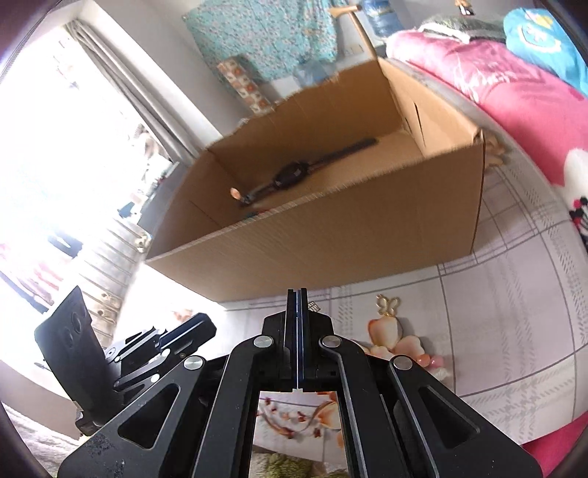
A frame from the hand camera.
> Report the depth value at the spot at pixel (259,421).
16.7 centimeters
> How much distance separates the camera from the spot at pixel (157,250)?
23.3 centimeters
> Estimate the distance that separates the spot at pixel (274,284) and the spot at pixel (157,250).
15.1 centimeters
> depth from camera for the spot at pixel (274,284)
21.5 centimeters
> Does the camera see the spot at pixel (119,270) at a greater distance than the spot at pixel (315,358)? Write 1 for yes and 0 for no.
1
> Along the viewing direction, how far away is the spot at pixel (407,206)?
11.9 centimeters
